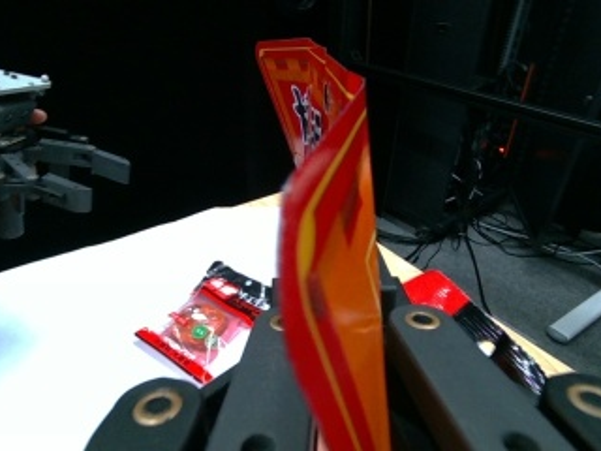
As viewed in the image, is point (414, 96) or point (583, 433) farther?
point (414, 96)

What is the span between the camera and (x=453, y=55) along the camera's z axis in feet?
4.77

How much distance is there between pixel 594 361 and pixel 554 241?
68.6 centimetres

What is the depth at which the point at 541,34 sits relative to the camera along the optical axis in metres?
1.77

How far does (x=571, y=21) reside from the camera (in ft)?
5.26

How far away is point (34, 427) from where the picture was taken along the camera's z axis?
14.61 inches

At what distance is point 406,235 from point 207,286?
147.1 cm

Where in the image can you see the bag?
(331, 233)

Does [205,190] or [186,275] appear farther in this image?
[205,190]

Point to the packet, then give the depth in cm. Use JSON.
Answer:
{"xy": [205, 331], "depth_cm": 45.4}

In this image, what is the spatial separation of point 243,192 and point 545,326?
3.980ft

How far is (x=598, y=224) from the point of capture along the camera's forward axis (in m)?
1.89

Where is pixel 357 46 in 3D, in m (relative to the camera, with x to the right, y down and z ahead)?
(0.213, -0.665, 1.511)

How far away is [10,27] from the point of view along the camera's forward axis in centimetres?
91.4

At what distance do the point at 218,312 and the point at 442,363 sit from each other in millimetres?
443

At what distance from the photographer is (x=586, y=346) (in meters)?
1.37

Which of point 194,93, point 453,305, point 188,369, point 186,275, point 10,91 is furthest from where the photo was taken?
point 194,93

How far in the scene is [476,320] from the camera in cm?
21.7

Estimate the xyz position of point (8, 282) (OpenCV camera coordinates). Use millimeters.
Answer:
(-387, 76, 533)
